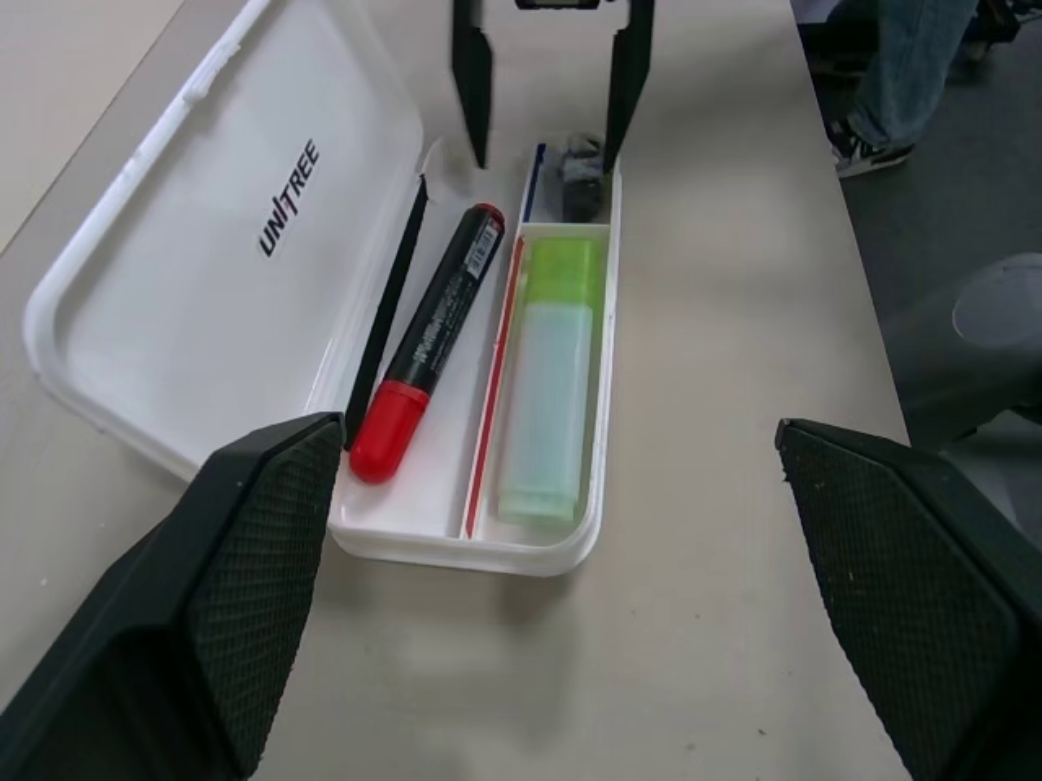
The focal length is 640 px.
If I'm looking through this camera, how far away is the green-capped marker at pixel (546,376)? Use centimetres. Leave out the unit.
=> 21.9
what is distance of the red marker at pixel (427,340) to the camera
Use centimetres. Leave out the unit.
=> 22.3
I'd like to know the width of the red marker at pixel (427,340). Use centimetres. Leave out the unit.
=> 1.7
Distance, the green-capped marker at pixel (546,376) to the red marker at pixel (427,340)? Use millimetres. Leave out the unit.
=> 43
